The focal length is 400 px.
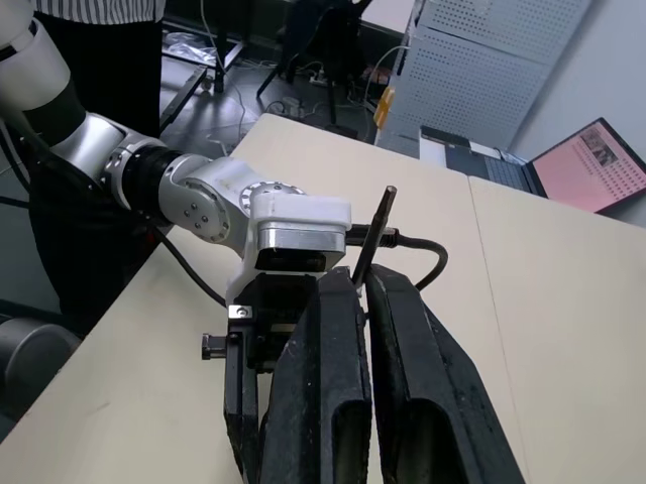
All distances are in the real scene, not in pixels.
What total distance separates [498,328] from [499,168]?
2.541 feet

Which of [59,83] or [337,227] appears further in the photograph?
[59,83]

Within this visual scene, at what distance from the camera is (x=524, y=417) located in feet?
1.209

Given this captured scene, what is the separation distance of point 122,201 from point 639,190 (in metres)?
1.017

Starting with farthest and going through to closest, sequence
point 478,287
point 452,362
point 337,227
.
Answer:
point 478,287
point 337,227
point 452,362

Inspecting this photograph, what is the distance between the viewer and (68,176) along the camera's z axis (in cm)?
31.8

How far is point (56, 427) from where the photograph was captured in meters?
0.278

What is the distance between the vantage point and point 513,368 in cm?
41.2

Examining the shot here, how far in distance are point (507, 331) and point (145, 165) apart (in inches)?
16.27

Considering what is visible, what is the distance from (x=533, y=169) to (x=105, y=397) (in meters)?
1.187

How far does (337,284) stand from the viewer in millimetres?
82

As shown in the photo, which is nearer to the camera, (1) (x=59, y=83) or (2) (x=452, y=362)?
(2) (x=452, y=362)

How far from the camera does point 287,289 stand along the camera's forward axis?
0.210m

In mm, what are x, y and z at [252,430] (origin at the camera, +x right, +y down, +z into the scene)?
(-29, 84, 175)

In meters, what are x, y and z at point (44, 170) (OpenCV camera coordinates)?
(-0.223, -0.058, 0.320)

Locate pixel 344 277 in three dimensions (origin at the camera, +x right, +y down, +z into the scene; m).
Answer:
(0.006, 0.008, 0.086)

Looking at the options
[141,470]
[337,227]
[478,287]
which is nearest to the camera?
[337,227]

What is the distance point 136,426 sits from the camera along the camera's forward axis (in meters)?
0.289

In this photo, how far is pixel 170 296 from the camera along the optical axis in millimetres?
372

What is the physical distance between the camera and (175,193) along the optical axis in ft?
0.970

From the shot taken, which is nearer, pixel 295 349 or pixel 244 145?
pixel 295 349

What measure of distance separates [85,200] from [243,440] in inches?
10.34

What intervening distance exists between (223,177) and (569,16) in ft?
4.482
